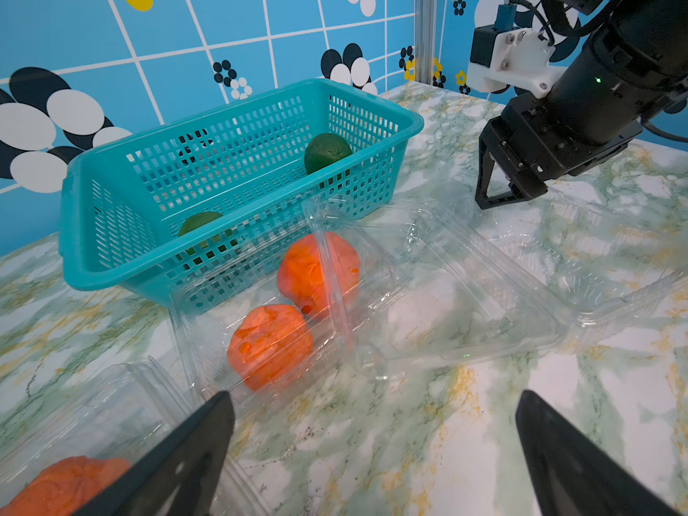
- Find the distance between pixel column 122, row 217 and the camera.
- Approx. 35.8 centimetres.
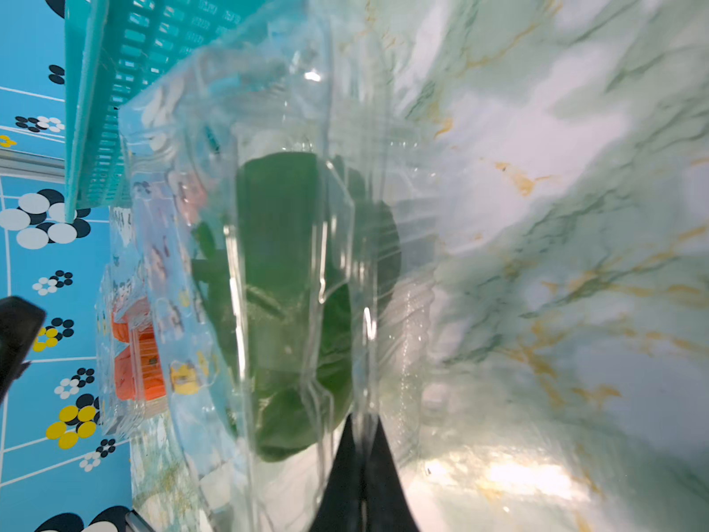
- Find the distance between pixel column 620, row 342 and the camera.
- Approx. 9.1 centimetres.
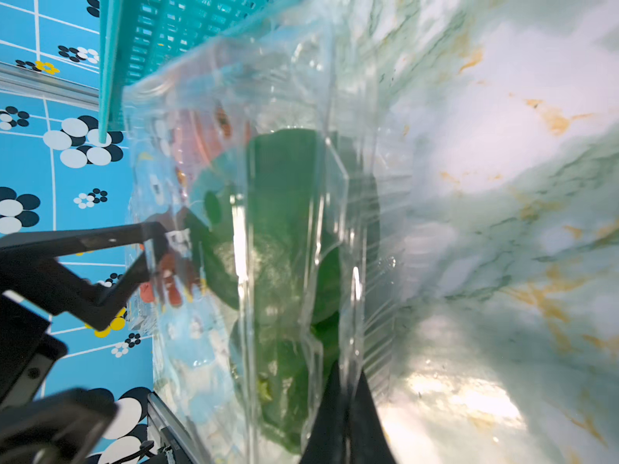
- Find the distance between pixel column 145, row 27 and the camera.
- Approx. 19.3 centimetres.
